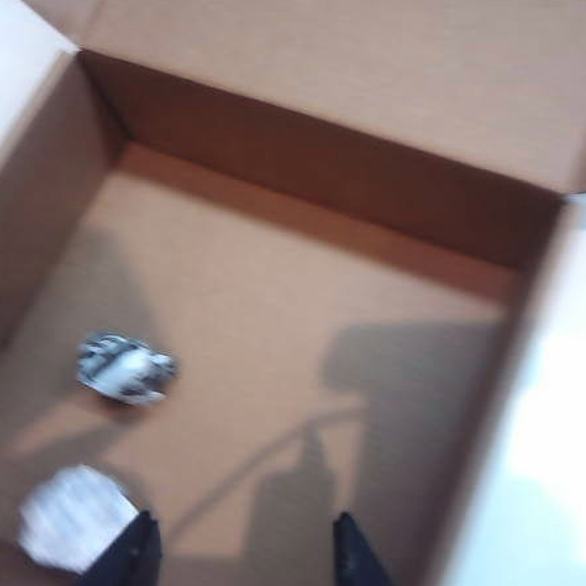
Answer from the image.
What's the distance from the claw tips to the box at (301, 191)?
0.193 m from the fingertips.

